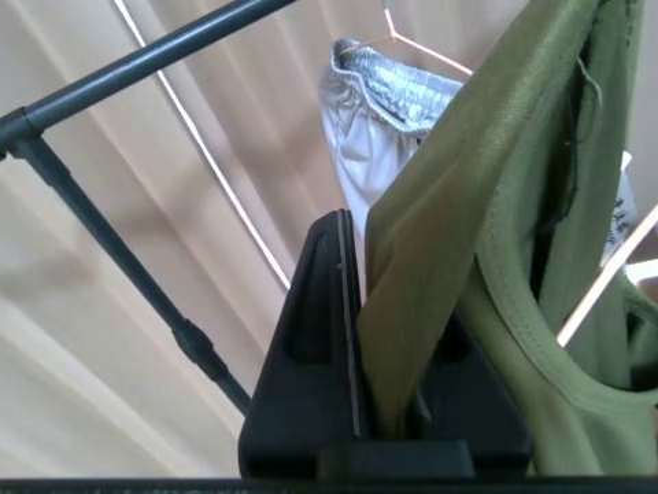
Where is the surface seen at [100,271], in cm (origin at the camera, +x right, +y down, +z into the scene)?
(-35.3, 3.7, 68.5)

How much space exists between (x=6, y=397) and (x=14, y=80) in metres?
0.534

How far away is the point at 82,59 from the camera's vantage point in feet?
1.765

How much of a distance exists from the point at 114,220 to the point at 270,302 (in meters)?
0.305

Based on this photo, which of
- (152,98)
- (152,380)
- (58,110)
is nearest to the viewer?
(58,110)

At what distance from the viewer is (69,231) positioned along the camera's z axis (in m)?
0.640

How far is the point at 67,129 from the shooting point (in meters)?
0.579

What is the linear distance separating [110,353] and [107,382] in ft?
0.226

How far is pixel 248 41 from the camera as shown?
0.594 metres

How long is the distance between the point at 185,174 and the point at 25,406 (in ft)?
1.697

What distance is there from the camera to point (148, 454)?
3.043 ft

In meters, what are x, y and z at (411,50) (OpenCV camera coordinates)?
(0.126, -0.301, 0.683)

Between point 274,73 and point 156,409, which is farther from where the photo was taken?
point 156,409

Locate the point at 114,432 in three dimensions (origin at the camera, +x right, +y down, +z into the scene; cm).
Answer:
(-42.0, 36.4, 86.6)

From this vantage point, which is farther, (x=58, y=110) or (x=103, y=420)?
(x=103, y=420)

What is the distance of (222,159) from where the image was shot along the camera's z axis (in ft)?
2.175

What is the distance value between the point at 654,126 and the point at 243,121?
82.2 centimetres

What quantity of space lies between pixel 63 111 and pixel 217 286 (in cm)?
43.6

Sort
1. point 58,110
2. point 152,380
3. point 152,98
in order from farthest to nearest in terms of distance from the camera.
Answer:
point 152,380, point 152,98, point 58,110

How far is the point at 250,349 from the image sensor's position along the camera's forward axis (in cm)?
87.1

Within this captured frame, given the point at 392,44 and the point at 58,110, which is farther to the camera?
the point at 392,44

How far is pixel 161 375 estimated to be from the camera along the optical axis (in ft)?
2.725

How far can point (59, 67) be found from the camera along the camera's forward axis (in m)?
0.536
